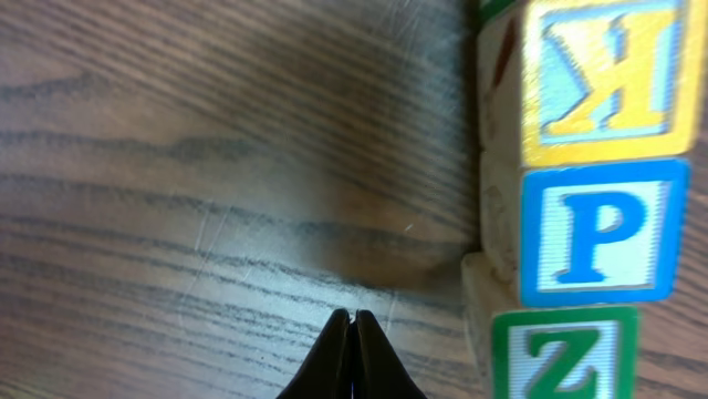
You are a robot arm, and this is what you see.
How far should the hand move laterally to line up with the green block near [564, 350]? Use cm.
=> Right 4.9 cm
